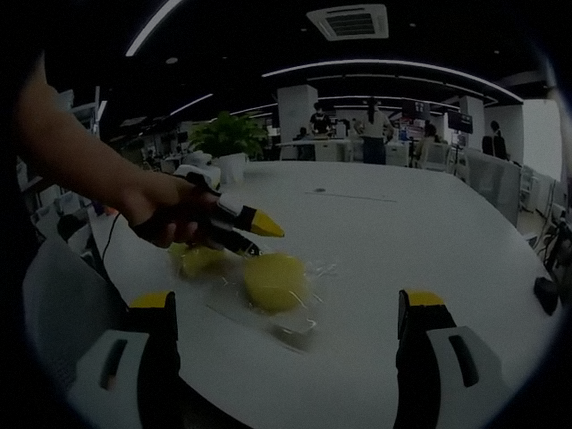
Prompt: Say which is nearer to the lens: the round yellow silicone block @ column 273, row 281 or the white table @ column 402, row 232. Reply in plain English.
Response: Of the two, the round yellow silicone block @ column 273, row 281 and the white table @ column 402, row 232, the one nearest the camera is the round yellow silicone block.

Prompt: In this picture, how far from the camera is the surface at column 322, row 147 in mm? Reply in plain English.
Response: The depth of the surface at column 322, row 147 is 3154 mm.

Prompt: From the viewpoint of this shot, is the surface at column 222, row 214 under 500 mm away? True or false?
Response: True.

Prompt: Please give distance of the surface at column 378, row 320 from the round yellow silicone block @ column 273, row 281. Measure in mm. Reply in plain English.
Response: distance from the surface at column 378, row 320 to the round yellow silicone block @ column 273, row 281 is roughly 137 mm

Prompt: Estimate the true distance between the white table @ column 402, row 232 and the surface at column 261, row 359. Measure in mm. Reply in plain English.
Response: The vector from the white table @ column 402, row 232 to the surface at column 261, row 359 has a length of 347 mm.

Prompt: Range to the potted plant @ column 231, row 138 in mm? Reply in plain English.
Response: As far as I can tell, the potted plant @ column 231, row 138 is 733 mm from the camera.

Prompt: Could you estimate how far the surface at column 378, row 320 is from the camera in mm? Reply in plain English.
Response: The z-distance from the camera to the surface at column 378, row 320 is 176 mm.

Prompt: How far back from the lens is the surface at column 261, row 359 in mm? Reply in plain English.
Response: The distance between the lens and the surface at column 261, row 359 is 148 mm.

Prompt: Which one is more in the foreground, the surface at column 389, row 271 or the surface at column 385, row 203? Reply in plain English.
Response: Of the surface at column 389, row 271 and the surface at column 385, row 203, the camera is closer to the surface at column 389, row 271.

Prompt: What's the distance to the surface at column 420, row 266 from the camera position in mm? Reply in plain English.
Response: The surface at column 420, row 266 is at a depth of 241 mm.

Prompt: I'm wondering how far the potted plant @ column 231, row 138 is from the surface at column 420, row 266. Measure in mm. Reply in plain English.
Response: The Euclidean distance from the surface at column 420, row 266 to the potted plant @ column 231, row 138 measures 779 mm.

